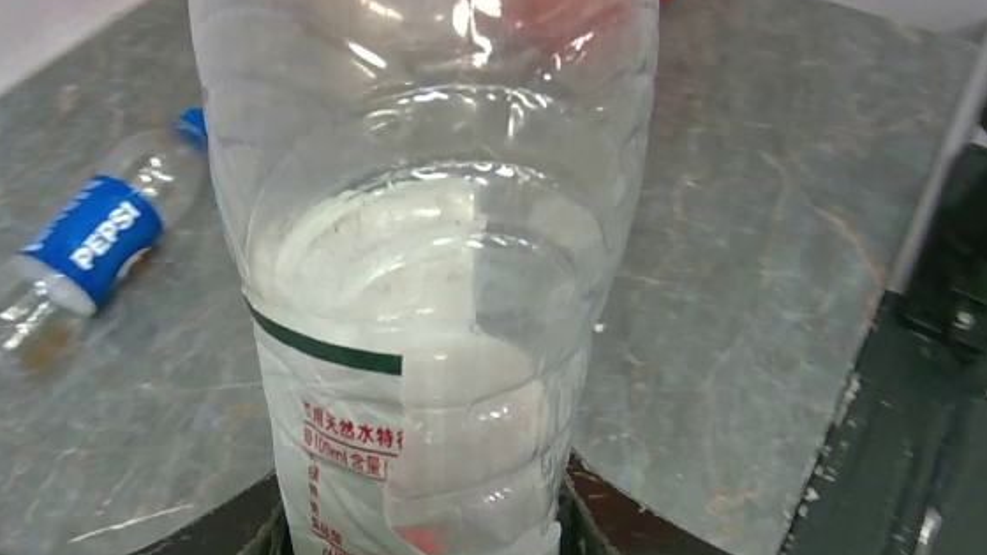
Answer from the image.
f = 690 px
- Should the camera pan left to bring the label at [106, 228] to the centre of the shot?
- yes
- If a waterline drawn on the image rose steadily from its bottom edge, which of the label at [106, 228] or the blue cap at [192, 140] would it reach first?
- the label
